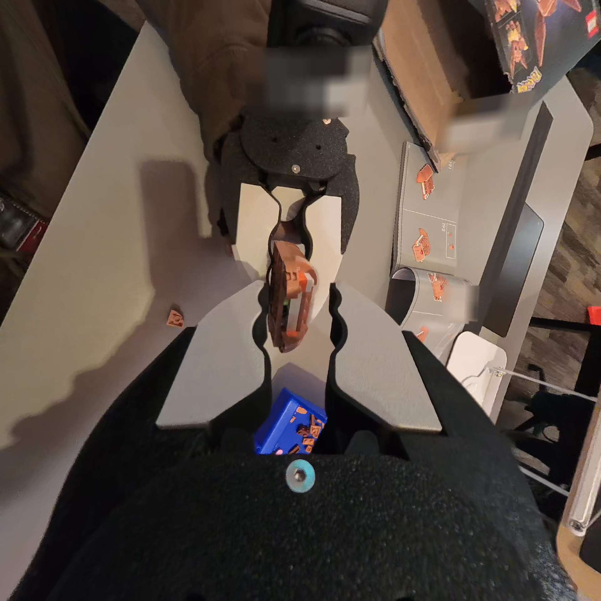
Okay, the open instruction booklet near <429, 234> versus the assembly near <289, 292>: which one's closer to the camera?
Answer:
The assembly is closer.
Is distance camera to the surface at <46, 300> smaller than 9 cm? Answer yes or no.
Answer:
no
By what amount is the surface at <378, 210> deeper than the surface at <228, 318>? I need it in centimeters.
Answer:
Around 25.8 cm, I think.
